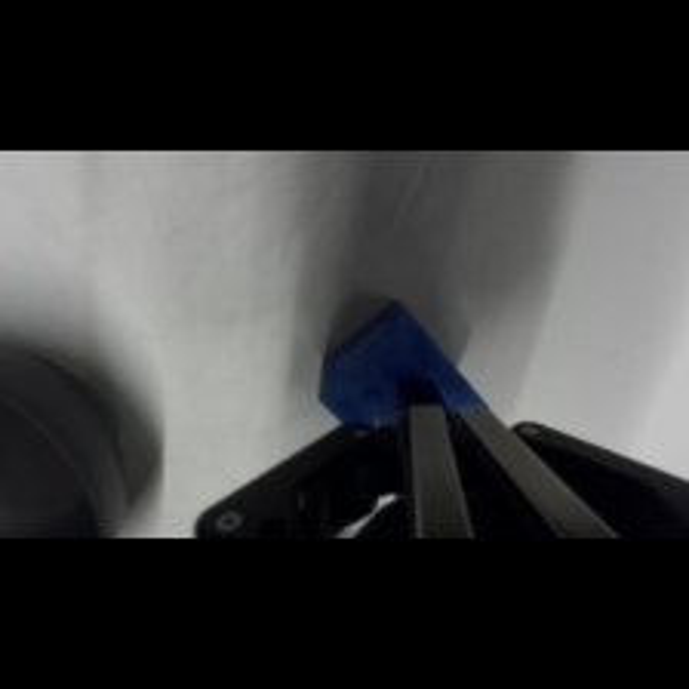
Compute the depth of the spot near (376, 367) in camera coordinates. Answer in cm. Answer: Around 15.8cm
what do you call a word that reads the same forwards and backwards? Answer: a palindrome
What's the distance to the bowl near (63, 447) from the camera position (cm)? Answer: Around 15.4cm
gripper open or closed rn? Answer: mostly closed
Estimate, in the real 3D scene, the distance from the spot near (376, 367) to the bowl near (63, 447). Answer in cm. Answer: Around 13.4cm
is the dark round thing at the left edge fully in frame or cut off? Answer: cut off by the frame edge
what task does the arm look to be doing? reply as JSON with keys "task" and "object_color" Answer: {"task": "grasping or moving an object", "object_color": "blue"}
